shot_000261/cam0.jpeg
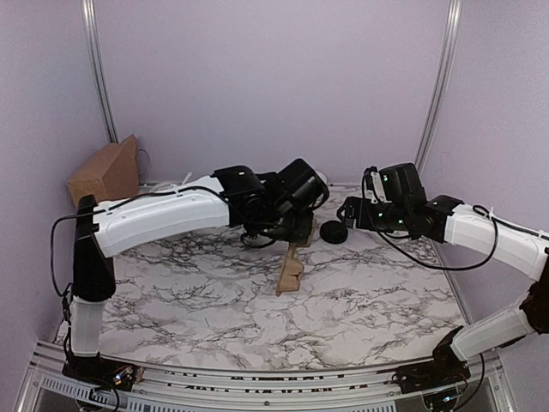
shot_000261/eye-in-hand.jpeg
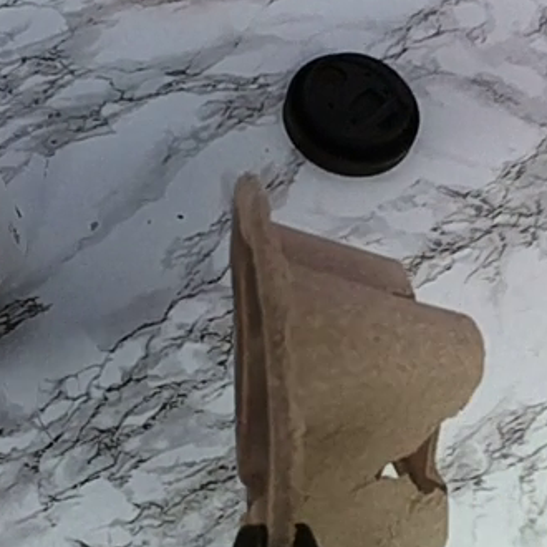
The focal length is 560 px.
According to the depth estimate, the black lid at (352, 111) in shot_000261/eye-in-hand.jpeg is 338 millimeters from the camera.
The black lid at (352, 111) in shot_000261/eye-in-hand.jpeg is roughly 87 millimeters across.
